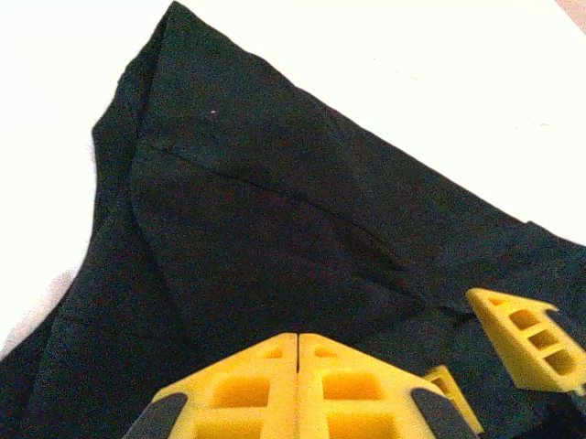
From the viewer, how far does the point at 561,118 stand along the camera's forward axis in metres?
0.484

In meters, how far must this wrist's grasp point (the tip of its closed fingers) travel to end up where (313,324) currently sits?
0.142

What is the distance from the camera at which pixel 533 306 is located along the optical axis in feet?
0.588

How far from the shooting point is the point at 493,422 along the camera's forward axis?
0.314m

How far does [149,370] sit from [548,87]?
566 millimetres

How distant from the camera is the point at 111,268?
7.28 inches

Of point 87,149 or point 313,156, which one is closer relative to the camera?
point 87,149

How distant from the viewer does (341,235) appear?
10.19 inches

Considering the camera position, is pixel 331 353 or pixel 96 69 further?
pixel 96 69

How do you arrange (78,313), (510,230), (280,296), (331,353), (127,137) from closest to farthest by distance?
(331,353) → (78,313) → (127,137) → (280,296) → (510,230)

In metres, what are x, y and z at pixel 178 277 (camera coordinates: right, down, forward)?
(-0.064, 0.033, 0.200)

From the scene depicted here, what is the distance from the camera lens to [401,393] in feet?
0.204

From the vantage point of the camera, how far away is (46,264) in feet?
0.580

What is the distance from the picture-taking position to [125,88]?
0.197 metres

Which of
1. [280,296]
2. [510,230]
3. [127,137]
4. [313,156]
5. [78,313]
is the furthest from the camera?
[510,230]

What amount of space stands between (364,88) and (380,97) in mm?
18

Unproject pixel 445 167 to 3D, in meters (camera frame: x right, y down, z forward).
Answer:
(0.145, -0.049, 0.343)

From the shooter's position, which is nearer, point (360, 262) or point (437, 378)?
point (437, 378)

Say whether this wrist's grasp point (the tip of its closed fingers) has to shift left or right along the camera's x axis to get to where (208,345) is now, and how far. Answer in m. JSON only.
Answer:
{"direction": "left", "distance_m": 0.050}

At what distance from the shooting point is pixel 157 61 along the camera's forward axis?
20.9 cm

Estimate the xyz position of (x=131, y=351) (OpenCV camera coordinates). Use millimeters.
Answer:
(-84, 69, 185)

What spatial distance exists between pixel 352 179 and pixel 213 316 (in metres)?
0.139

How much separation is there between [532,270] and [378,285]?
226 millimetres

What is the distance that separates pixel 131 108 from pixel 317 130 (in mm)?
122

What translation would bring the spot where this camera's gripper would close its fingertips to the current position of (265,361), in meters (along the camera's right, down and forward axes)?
(-0.007, -0.005, -0.019)

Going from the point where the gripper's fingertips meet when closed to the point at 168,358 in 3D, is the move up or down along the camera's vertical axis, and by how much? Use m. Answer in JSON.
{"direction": "down", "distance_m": 0.041}

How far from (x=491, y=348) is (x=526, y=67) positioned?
356 mm
